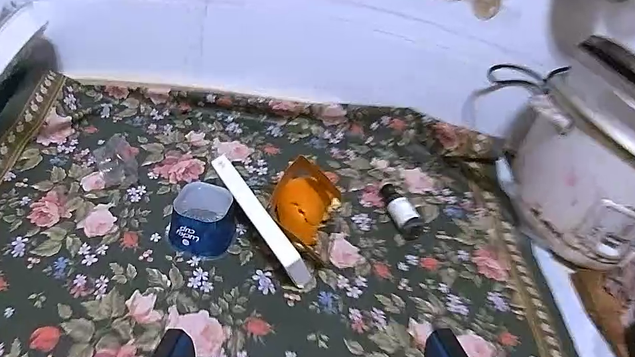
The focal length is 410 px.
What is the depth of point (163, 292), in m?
0.348
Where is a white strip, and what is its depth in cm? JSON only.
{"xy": [261, 223], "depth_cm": 37.0}
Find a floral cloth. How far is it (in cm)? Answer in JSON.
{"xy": [243, 336], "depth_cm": 33.6}
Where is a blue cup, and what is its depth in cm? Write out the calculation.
Position in the image: (202, 229)
Opposite edges: (195, 256), (212, 184)
Apparent size = sqrt((212 - 195)^2 + (256 - 184)^2) = 74 px
Physical size: about 7.3 cm
Distance from the camera = focal length * physical size / apparent size = 410 * 7.3 / 74 = 40.4 cm
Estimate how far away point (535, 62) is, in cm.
52.9
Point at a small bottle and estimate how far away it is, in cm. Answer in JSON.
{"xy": [401, 213], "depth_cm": 46.6}
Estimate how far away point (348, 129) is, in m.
0.603
